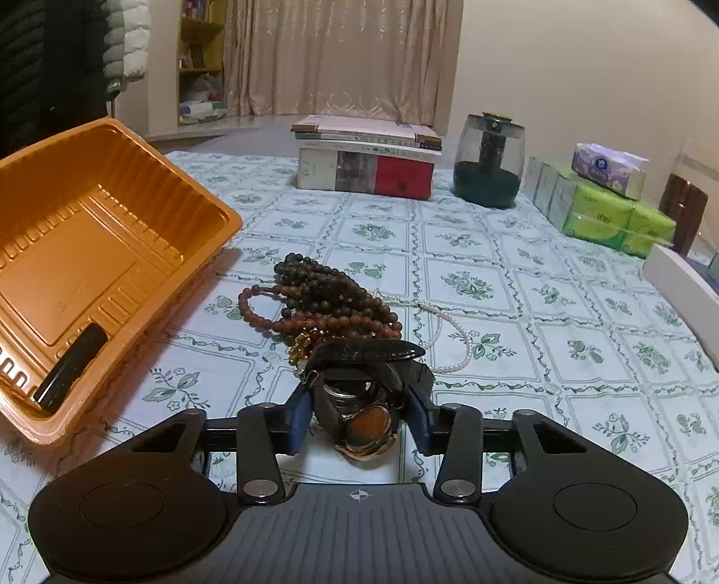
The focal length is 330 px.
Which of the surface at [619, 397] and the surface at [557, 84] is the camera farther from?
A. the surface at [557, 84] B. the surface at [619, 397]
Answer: A
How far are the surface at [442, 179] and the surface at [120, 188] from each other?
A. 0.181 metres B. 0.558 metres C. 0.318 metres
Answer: B
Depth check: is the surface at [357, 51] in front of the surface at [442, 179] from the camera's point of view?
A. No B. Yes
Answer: A
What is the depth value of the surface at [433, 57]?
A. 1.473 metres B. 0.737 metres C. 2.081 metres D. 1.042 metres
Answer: A
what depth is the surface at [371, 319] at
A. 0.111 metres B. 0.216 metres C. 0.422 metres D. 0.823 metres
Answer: B
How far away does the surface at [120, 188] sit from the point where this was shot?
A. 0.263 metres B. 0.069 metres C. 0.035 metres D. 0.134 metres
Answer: A
